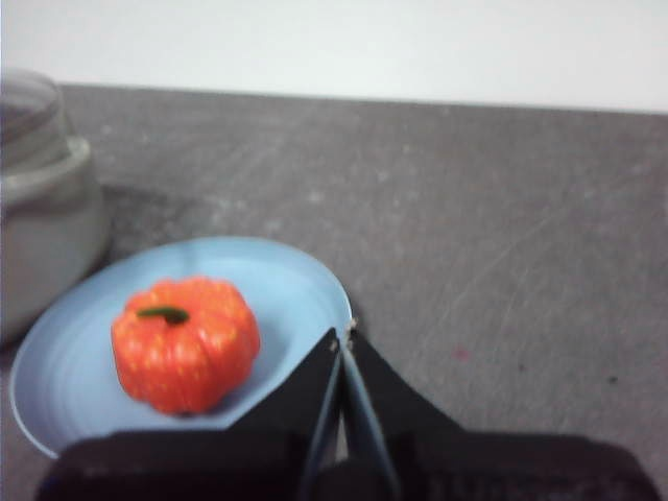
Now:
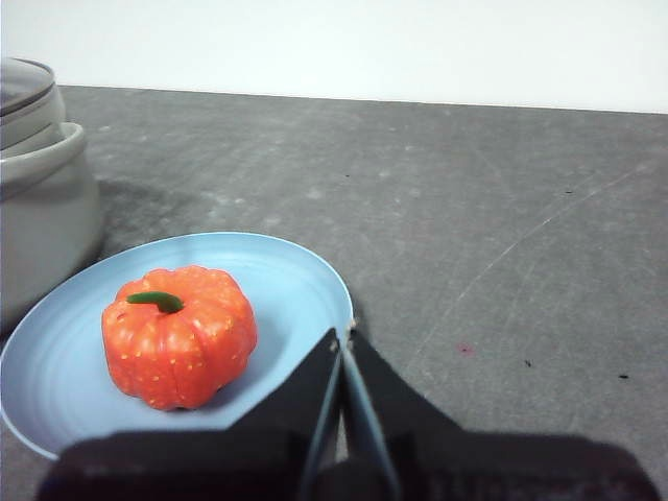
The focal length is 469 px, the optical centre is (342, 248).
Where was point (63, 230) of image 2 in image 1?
[70, 240]
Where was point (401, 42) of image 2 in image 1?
[399, 41]
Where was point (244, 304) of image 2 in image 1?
[247, 313]
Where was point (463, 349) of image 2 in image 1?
[459, 353]
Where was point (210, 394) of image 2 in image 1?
[215, 400]
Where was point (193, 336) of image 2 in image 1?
[199, 346]
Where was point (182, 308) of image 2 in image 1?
[188, 319]
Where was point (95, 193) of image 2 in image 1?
[100, 201]
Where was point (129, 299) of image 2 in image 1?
[138, 312]
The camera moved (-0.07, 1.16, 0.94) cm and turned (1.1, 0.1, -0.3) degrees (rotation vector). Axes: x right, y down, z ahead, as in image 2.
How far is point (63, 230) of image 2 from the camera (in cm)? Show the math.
Match in image 1: (70, 240)
Lens distortion: small
With the camera's turn undone = (70, 240) rotated by (-1.1, -0.1, 0.3) degrees = (69, 248)
Shift in y = 248 - 230 = 18 px
Pixels from centre = 248 - 248 = 0 px
Depth = (focal length * move down - pixels from centre * move ahead) / shift = (469 * 1.16 - 0 * 0.94) / 18 = (544.04 - 0) / 18 = 544.04 / 18 = 30.2 cm
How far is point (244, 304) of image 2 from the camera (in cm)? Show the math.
Match in image 1: (247, 313)
Lens distortion: small
With the camera's turn undone = (247, 313) rotated by (-1.1, -0.1, 0.3) degrees = (246, 322)
Shift in y = 322 - 304 = 18 px
Pixels from centre = 322 - 248 = 74 px
Depth = (focal length * move down - pixels from centre * move ahead) / shift = (469 * 1.16 - 74 * 0.94) / 18 = (544.04 - 69.56) / 18 = 474.48 / 18 = 26.4 cm
